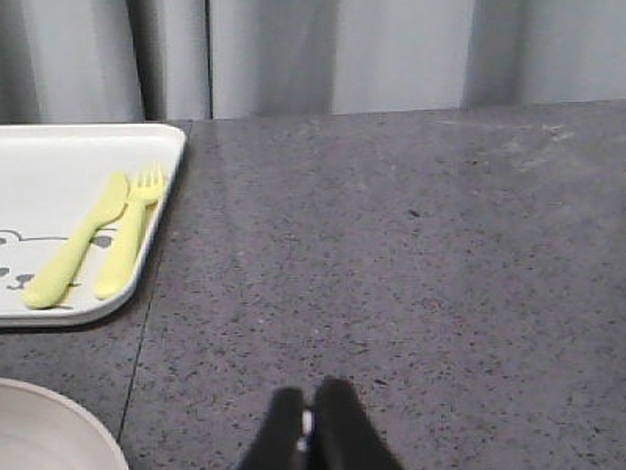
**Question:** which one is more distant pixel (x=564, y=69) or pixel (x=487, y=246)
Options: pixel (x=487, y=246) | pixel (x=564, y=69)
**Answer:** pixel (x=564, y=69)

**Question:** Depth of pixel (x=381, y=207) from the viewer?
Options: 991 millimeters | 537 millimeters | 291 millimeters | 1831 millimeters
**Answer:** 537 millimeters

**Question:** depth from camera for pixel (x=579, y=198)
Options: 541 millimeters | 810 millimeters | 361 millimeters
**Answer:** 541 millimeters

